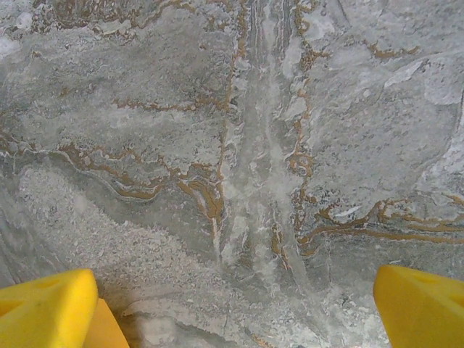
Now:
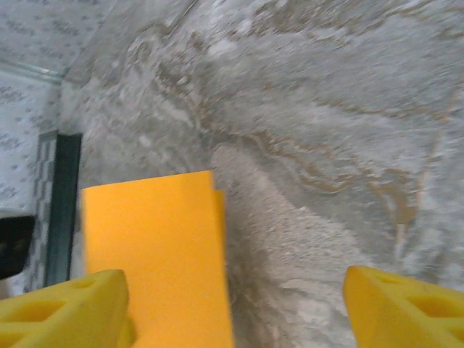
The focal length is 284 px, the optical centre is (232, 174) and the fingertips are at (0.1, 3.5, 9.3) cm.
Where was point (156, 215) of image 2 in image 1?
out of view
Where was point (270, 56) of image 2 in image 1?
[60, 56]
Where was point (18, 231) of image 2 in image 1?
out of view
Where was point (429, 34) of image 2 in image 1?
[201, 24]
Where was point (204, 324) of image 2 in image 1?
out of view
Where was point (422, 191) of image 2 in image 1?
[223, 180]
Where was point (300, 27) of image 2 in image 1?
[84, 21]
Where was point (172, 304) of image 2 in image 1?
out of view
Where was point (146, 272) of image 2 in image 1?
out of view
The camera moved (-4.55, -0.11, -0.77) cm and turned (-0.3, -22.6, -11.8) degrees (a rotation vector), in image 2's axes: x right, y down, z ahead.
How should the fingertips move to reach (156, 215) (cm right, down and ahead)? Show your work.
Match in image 1: out of view, so can't triangulate
Depth ≈ 17.9 cm
Right of the camera = (x - centre x) × depth / focal length = (156 - 232) × 17.9 / 284 = -4.8 cm
Down from the camera = (y - centre y) × depth / focal length = (215 - 174) × 17.9 / 284 = 2.6 cm
From the fingertips = (right, down, depth) - fingertips = (-4.8, 2.6, 17.9) - (0.1, 3.5, 9.3) = (-4.9, -0.9, 8.6) cm
Is that point where the fingertips would close? no
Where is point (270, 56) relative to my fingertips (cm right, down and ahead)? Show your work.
Match in image 1: (60, 56)
Lens distortion: small
Corrected for the turn = (60, 56) rotated by (0.3, 22.6, 11.8) degrees = (211, 51)
Disparity in x = 211 - 270 = -59 px
Pixels from centre = 211 - 232 = -21 px
Depth = (focal length × move right - pixels from centre × move ahead) / disparity = (284 × (-4.55) - (-21) × (-0.77)) / (-59) = (-1292.2 - 16.17) / (-59) = -1308.37 / (-59) = 22.2 cm
Right of the camera = (x - centre x) × depth / focal length = (270 - 232) × 22.2 / 284 = 3.0 cm
Down from the camera = (y - centre y) × depth / focal length = (56 - 174) × 22.2 / 284 = -9.2 cm
From the fingertips = (right, down, depth) - fingertips = (3.0, -9.2, 22.2) - (0.1, 3.5, 9.3) = (2.9, -12.7, 12.9) cm
Is that point where the fingertips would close? no
